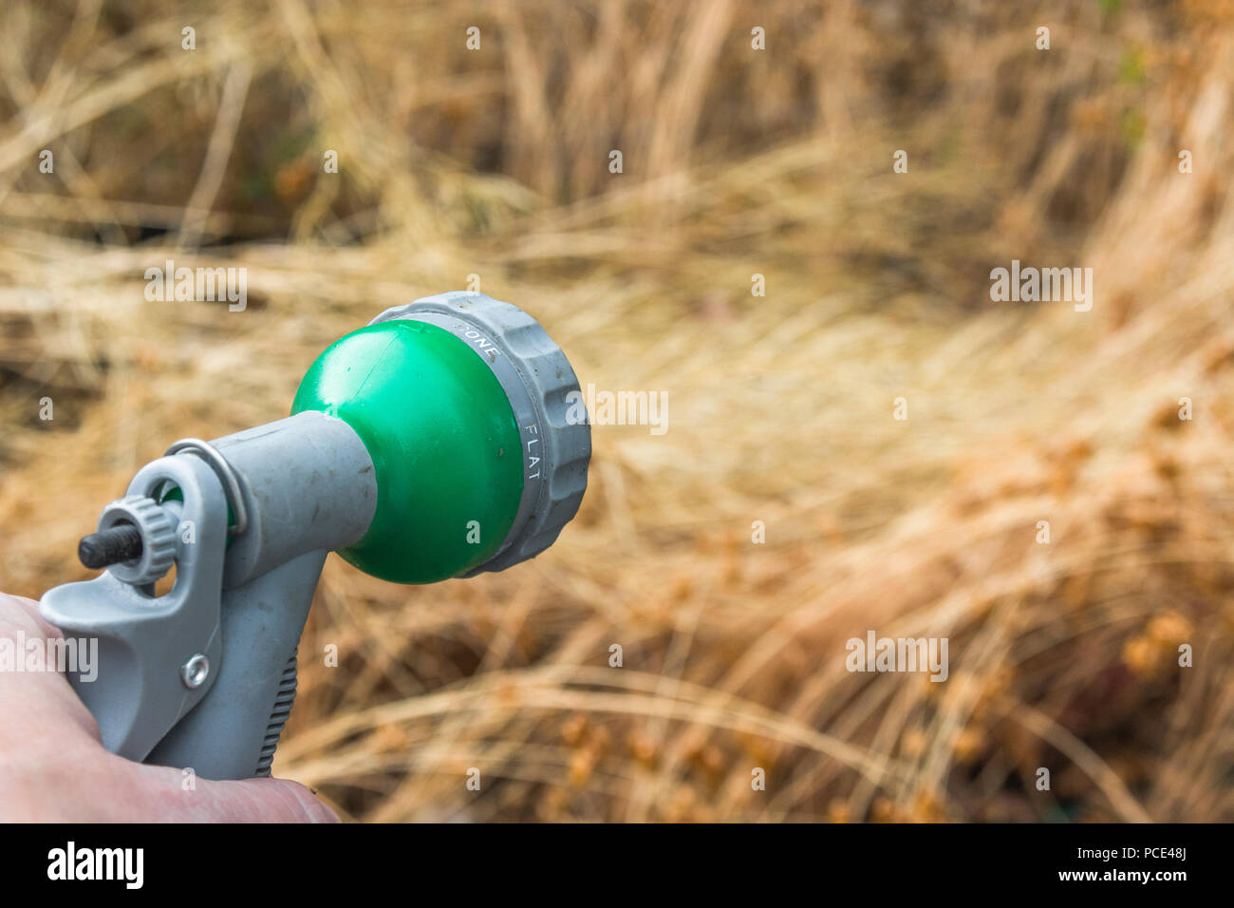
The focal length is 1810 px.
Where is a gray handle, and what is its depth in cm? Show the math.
Position in the image: (247, 677)
Edges: (205, 776), (307, 554)
Size in pixels = √((307 − 205)² + (776 − 554)²) = 244 px
Real size ≈ 5.6 cm
Depth = focal length × real size ÷ size in pixels = 1810 × 5.6 ÷ 244 = 41.5 cm
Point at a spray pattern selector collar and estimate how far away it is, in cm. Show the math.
Position in the image: (530, 406)
Edges: (480, 294), (562, 526)
Size in pixels = √((562 − 480)² + (526 − 294)²) = 246 px
Real size ≈ 6.0 cm
Depth = focal length × real size ÷ size in pixels = 1810 × 6.0 ÷ 246 = 44.1 cm
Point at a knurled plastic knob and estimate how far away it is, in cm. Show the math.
Position in the image: (151, 538)
Edges: (131, 496), (153, 580)
Size in pixels = √((153 − 131)² + (580 − 496)²) = 87 px
Real size ≈ 1.9 cm
Depth = focal length × real size ÷ size in pixels = 1810 × 1.9 ÷ 87 = 39.5 cm
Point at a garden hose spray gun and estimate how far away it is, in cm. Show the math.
Position in the image: (308, 489)
Edges: (82, 697), (555, 345)
Size in pixels = √((555 − 82)² + (697 − 345)²) = 590 px
Real size ≈ 13.5 cm
Depth = focal length × real size ÷ size in pixels = 1810 × 13.5 ÷ 590 = 41.4 cm
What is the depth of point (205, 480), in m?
0.385
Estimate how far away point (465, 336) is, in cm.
43.7
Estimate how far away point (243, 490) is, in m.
0.392
